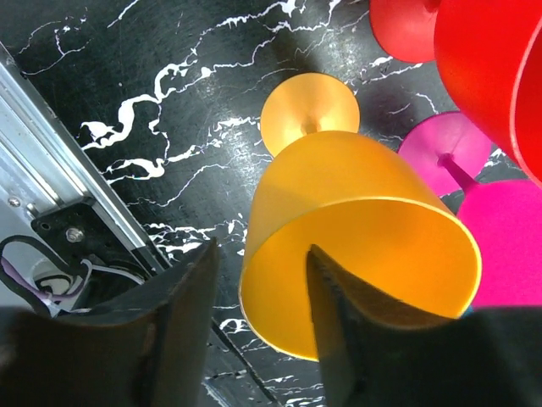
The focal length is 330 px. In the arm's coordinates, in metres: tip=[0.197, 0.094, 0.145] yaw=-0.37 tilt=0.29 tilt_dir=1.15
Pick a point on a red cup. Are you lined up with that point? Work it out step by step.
Red cup: at (488, 41)
Where the gripper would land: (260, 247)
Gap right in the image ≈ 0.060 m
Gap up in the image ≈ 0.086 m
Image right, in the arm's axes = (cos(yaw), sin(yaw)) = (cos(-0.37), sin(-0.37)) = (0.932, -0.362)
Image up, in the arm's axes = (-sin(yaw), cos(yaw)) = (0.362, 0.932)
Move = gap right · image right + gap up · image up = 0.060 · (0.932, -0.362) + 0.086 · (0.362, 0.932) = (0.087, 0.058) m
Goal = tip + move = (0.197, 0.094) + (0.087, 0.058) = (0.284, 0.152) m
Distance to move = √(0.087² + 0.058²) = 0.105 m
Lined up (within 0.02 m)? 0.105 ≥ 0.02, so no
